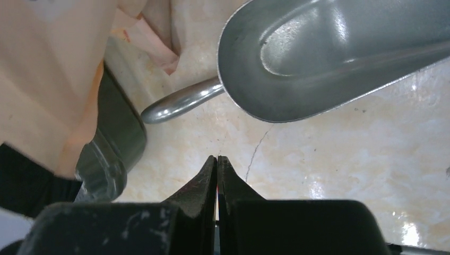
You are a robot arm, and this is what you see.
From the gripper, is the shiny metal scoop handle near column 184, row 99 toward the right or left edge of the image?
Left.
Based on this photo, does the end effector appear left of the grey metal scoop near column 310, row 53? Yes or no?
Yes.
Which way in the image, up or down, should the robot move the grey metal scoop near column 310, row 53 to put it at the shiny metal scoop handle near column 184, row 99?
Down.
